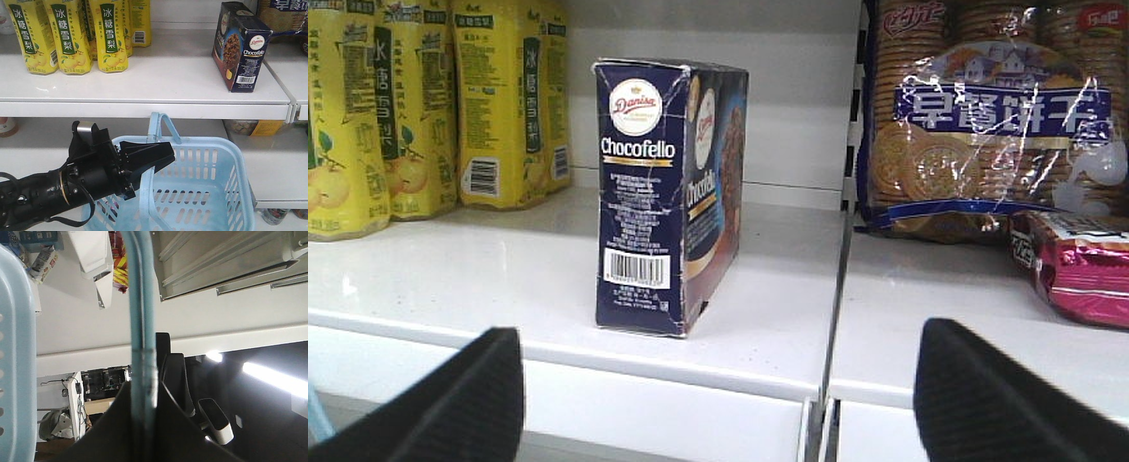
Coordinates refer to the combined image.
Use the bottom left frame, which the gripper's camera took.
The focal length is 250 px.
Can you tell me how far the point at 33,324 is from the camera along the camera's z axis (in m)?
0.242

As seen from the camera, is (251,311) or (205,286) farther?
(251,311)

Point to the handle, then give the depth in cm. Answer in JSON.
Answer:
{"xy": [140, 298], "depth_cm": 8.6}

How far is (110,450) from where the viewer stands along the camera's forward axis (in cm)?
6.3

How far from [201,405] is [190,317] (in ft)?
3.471

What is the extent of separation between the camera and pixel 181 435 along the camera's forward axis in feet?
0.239

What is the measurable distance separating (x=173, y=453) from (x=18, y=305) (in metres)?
0.221

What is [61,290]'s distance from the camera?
120.7cm

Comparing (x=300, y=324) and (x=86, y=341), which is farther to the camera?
(x=300, y=324)

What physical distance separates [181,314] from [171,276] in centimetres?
40.5

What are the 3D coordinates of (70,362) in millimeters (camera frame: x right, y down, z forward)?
(-434, 85, 1319)

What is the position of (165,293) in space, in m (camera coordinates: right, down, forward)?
(0.056, -0.253, 1.207)

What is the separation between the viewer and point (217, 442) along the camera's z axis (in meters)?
0.372

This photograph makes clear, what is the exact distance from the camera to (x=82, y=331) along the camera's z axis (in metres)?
1.289

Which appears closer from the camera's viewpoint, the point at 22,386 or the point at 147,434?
the point at 147,434

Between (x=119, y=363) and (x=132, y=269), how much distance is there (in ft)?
4.387

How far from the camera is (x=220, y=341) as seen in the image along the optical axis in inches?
59.31

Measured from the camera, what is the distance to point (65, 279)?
1.198 metres
